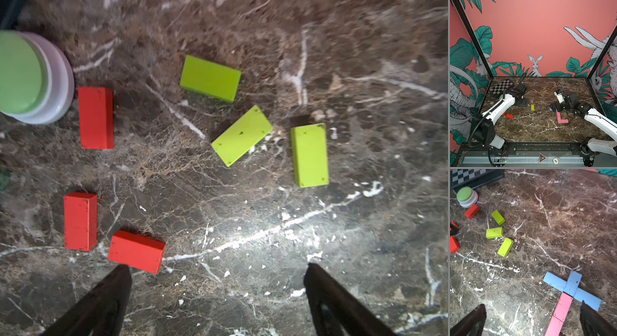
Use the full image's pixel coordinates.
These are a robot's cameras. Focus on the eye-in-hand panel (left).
**Question:** gripper-frame offset to the button @ (10, 72)?
**Answer:** left 19.7 cm; up 8.0 cm; forward 13.7 cm

